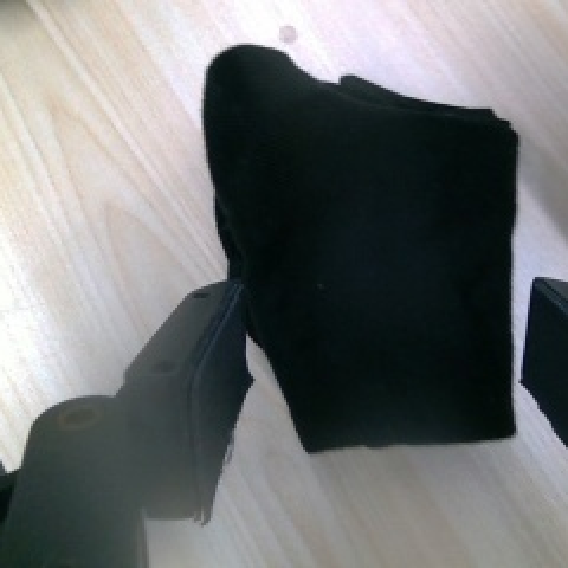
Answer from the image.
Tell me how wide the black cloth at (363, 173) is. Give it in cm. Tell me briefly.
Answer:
Something like 8.9 cm.
